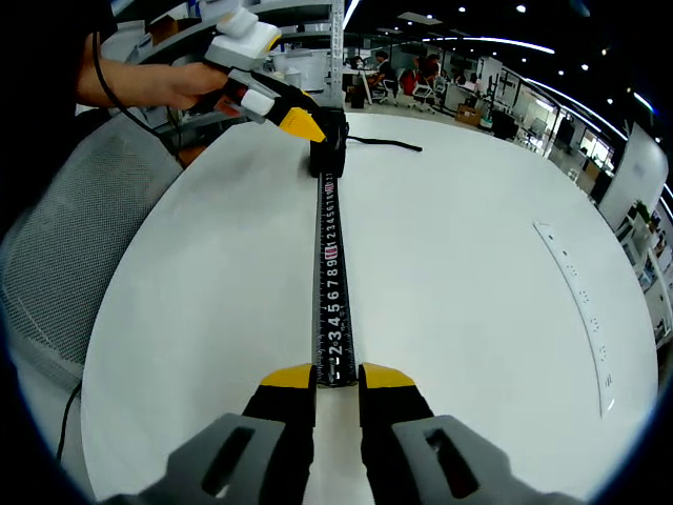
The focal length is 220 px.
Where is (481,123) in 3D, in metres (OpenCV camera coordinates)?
(2.832, -2.735, 3.198)

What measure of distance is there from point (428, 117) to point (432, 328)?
13.761 feet

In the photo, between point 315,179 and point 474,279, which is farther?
point 315,179

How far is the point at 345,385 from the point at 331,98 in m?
1.080

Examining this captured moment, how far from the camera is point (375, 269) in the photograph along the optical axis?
0.181 metres

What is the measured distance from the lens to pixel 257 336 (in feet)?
0.468

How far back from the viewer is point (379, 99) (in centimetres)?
333.5

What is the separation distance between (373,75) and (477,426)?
4.449 metres

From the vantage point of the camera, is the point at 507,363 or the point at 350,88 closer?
the point at 507,363

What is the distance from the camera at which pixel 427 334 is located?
14.5 cm

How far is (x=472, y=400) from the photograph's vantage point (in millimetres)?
111

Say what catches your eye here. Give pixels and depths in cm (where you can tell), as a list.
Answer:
- mesh chair (63, 274)
- blade (333, 274): 16.3 cm
- case (328, 147): 24.1 cm

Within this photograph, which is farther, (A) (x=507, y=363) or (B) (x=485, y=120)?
(B) (x=485, y=120)

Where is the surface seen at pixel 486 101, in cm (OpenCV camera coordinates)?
(312.3, -338.1, 307.8)

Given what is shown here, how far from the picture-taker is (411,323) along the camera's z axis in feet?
0.495

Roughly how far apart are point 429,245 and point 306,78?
1.159 metres

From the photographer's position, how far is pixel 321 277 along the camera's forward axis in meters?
0.162

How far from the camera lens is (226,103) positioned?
0.660 ft
